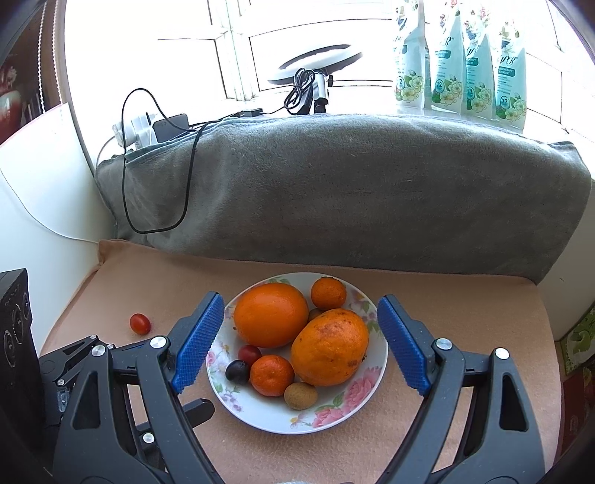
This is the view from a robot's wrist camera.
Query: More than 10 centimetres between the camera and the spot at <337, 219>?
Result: yep
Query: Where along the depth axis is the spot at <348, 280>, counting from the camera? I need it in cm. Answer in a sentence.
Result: Looking through the camera, the spot at <348, 280> is about 26.8 centimetres away.
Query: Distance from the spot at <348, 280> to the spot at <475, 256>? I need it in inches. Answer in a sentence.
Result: A straight line from the spot at <475, 256> to the spot at <348, 280> would be 6.4 inches long.
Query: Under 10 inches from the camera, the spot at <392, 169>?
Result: yep
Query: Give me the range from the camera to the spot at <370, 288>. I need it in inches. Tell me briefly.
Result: The spot at <370, 288> sits 10.0 inches from the camera.
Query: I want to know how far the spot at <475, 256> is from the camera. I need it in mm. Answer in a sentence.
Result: In this image, the depth of the spot at <475, 256> is roughly 210 millimetres.
